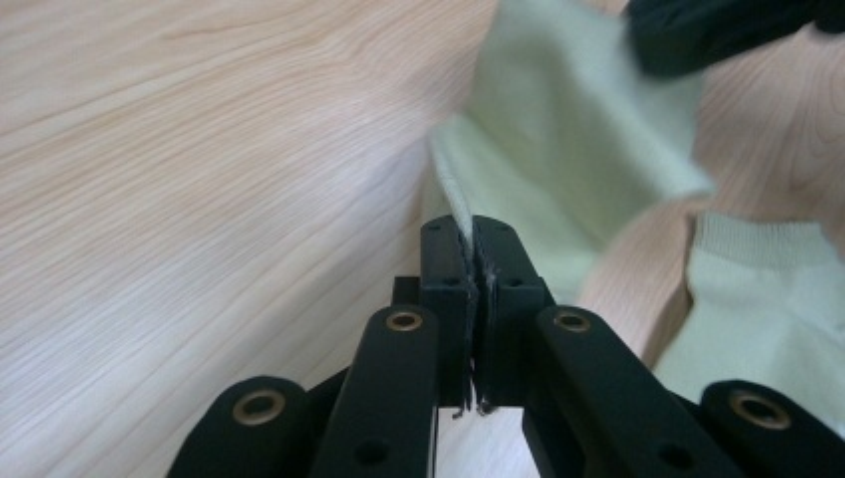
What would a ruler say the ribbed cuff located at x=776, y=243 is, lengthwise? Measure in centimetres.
5.8 centimeters.
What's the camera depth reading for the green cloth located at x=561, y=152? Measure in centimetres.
15.7 centimeters.
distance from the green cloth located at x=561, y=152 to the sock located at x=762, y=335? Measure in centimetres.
10.8 centimeters.
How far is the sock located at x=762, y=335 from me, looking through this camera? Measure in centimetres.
16.7 centimeters.
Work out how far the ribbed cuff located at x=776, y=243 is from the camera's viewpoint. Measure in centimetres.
18.6 centimeters.
